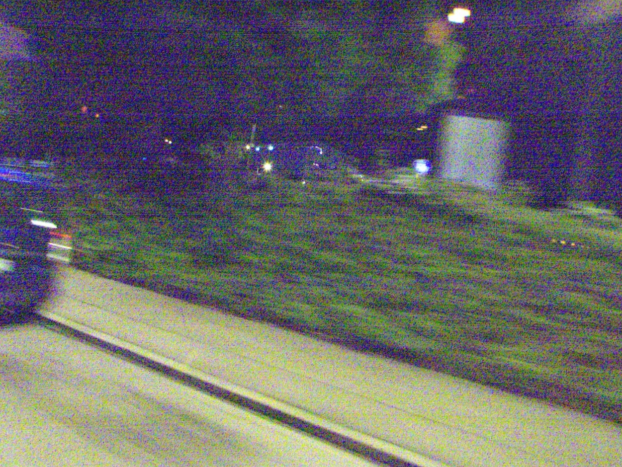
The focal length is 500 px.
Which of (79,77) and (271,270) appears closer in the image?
(271,270)

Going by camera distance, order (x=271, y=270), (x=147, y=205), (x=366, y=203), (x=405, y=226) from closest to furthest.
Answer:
(x=271, y=270), (x=405, y=226), (x=366, y=203), (x=147, y=205)

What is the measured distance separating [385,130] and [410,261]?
6955 millimetres

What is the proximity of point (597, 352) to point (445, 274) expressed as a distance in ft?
8.32

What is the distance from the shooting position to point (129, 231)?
10960mm

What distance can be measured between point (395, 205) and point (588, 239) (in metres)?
3.93

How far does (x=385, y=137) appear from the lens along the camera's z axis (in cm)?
1503

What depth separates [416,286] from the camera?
806cm

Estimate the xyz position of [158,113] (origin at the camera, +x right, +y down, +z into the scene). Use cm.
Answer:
(-2350, -1772, 7487)

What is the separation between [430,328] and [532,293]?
205 cm

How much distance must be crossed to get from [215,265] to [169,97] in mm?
4440

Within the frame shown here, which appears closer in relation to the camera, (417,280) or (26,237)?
(26,237)

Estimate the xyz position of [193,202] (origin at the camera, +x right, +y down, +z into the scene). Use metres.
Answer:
(-3.00, -0.76, 12.50)

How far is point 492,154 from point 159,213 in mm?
8337

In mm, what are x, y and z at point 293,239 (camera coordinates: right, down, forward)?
(-352, 109, 10179)

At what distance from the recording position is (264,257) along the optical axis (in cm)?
980

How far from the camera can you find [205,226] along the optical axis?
10.4m

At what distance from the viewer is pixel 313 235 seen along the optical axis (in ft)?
34.2

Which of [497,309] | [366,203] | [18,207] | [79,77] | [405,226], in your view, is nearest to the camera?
[18,207]

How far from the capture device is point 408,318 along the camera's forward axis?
701 centimetres

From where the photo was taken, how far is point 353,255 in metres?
9.18

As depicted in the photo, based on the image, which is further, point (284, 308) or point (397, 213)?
point (397, 213)

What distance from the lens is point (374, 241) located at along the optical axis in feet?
31.7
